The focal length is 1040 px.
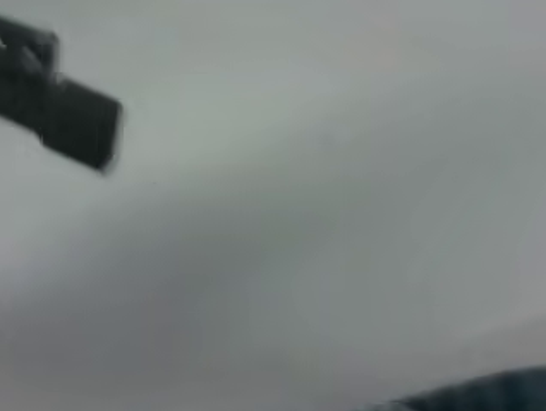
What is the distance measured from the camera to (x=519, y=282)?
0.352 m

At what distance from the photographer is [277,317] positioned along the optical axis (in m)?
0.353

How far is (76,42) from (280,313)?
0.148 m

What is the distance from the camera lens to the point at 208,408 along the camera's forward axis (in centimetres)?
34.0

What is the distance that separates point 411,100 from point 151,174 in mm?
100

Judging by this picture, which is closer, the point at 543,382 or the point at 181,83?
the point at 543,382

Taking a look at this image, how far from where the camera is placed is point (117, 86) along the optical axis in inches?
15.99

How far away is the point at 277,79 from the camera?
0.401 metres

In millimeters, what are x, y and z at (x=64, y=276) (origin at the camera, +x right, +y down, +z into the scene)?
(-74, 25, 368)

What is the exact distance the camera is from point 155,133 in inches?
15.51

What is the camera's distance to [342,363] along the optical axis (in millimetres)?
344

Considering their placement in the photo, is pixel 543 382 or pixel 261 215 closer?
pixel 543 382

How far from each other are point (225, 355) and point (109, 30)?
0.150m

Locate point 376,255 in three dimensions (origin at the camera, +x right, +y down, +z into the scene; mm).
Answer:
(35, 17, 361)

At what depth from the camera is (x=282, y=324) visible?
352mm

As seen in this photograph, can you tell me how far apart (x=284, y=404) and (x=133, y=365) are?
0.172 feet

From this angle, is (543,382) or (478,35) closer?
(543,382)

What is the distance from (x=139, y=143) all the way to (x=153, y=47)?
4.6cm

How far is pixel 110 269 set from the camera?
36.7 centimetres

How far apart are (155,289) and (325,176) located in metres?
0.074

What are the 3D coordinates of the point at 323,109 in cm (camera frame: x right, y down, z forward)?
(1.9, -3.6, 39.2)
